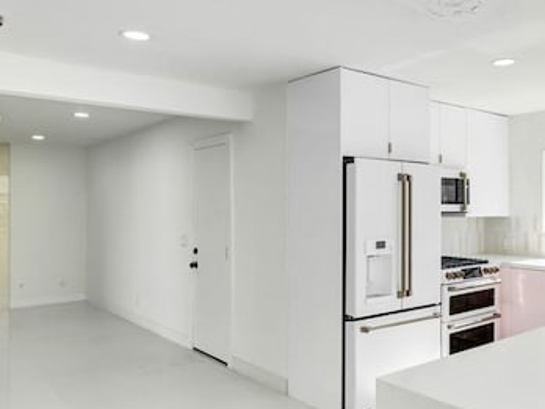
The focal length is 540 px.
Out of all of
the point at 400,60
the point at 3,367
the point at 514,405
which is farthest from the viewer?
the point at 3,367

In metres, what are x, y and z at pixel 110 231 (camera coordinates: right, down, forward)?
(-2.22, 0.37, 7.91)

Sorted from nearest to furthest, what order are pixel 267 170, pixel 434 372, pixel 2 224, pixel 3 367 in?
pixel 434 372
pixel 267 170
pixel 3 367
pixel 2 224

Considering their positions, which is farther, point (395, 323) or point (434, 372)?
point (395, 323)

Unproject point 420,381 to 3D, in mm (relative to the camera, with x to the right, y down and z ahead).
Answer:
(462, 551, 1626)

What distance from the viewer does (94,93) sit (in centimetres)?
393

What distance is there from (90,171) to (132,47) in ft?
18.8

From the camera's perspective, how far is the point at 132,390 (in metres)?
4.51

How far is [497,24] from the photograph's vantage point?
2706mm

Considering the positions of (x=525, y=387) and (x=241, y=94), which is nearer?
(x=525, y=387)

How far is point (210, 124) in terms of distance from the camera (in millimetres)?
5284

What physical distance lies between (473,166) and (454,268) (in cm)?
126

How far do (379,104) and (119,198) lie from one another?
15.5 feet

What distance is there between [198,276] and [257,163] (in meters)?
1.54

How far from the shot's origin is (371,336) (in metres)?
3.69

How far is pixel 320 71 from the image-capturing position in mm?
3811

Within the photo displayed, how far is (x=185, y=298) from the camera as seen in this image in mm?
5839

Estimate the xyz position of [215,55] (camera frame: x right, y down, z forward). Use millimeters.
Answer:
(-352, -953, 3503)

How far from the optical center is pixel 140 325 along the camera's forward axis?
690cm

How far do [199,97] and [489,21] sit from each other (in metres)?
2.43

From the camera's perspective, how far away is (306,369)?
3.98m

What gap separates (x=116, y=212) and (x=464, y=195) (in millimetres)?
4880

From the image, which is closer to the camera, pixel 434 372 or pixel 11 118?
pixel 434 372
